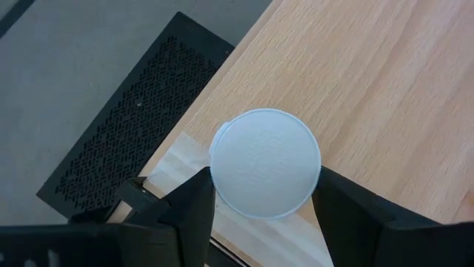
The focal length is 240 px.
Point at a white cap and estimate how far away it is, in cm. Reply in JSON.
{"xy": [264, 151], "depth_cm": 9.3}
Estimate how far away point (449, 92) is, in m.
0.18
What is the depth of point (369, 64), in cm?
18.5
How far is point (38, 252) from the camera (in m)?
0.04
